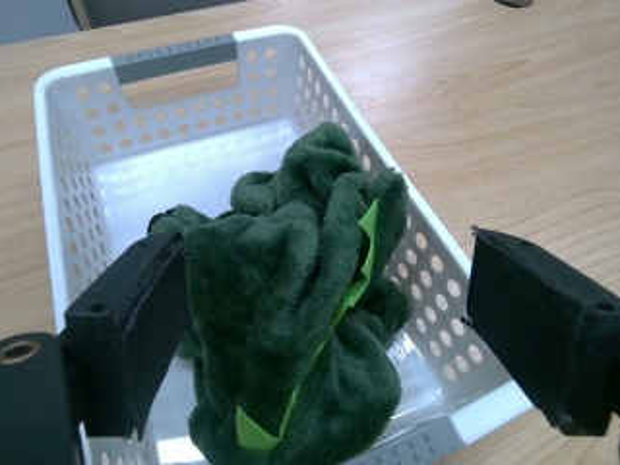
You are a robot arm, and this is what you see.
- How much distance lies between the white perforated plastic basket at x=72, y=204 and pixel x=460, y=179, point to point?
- 26 cm
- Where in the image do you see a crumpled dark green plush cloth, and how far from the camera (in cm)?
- x=291, y=310, 15 cm
